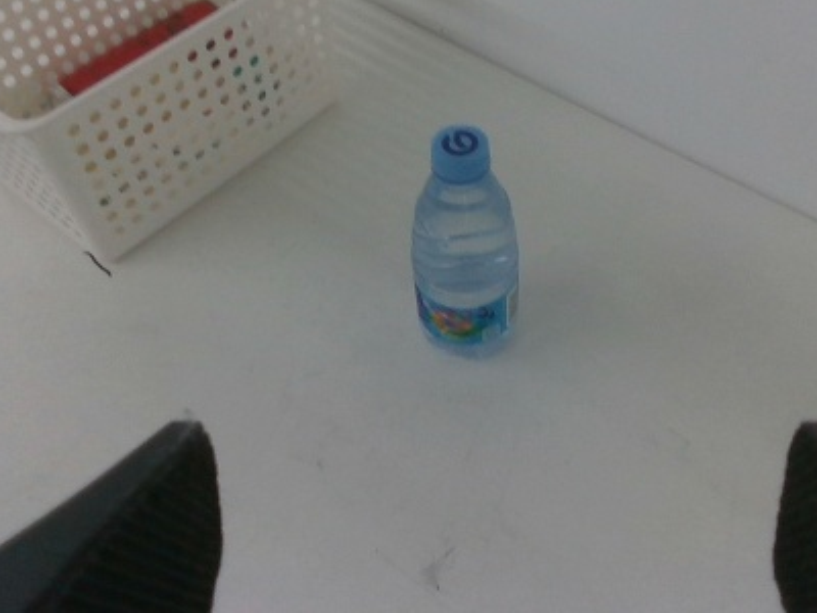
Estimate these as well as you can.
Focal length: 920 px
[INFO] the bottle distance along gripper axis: 37.3 cm
